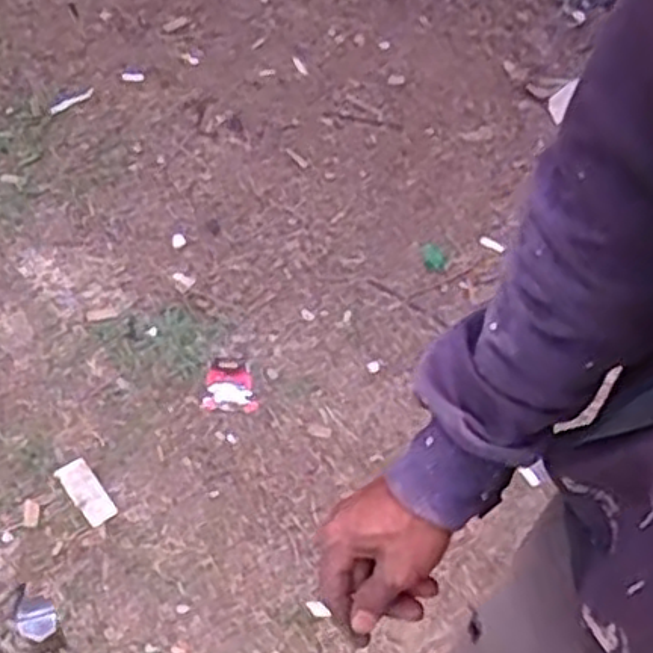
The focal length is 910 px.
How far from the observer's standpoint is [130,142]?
6.474 feet

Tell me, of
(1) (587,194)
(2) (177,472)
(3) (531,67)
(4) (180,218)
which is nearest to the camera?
(1) (587,194)

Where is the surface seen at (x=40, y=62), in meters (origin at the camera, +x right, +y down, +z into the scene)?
(-0.680, -0.625, 2.145)

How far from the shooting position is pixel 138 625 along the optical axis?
1.285 m

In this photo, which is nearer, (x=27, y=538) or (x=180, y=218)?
(x=27, y=538)

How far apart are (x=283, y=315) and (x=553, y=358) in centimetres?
122.8

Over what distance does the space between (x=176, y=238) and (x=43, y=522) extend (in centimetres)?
65.4

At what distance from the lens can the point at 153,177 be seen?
191.1 centimetres

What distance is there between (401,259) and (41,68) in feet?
3.207

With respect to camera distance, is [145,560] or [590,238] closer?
[590,238]

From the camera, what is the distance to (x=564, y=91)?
232.1 cm

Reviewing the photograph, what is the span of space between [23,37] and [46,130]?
0.388 meters

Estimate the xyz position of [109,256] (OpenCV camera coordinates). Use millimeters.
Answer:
(-422, -137, 1749)

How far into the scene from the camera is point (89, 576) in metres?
1.320

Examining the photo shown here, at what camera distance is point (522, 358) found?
512 mm

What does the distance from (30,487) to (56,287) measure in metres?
0.425

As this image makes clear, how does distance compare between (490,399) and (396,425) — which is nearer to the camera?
(490,399)

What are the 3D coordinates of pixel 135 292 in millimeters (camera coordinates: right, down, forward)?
(-360, -64, 1690)

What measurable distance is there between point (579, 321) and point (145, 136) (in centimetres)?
164.5

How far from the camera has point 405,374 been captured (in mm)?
1668

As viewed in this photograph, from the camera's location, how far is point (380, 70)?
89.80 inches

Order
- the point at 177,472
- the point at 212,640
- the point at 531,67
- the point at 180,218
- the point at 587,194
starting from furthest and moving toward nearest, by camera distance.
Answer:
1. the point at 531,67
2. the point at 180,218
3. the point at 177,472
4. the point at 212,640
5. the point at 587,194

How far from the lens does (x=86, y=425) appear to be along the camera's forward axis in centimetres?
147.8
